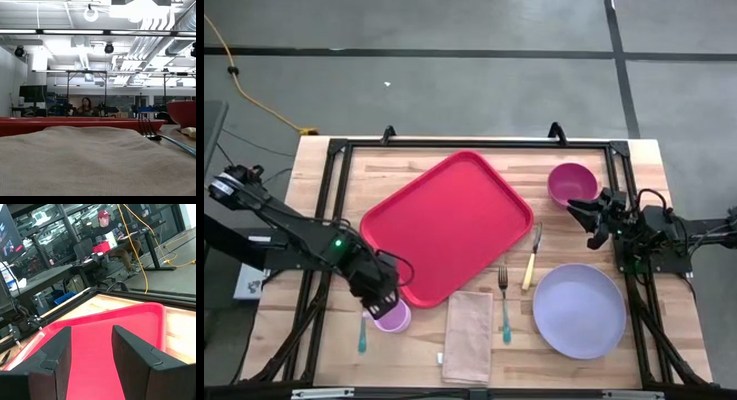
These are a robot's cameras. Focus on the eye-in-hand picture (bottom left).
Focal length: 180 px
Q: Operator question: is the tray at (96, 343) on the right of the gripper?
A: Yes
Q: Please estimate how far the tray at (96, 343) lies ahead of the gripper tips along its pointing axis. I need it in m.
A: The tray at (96, 343): 0.304 m.
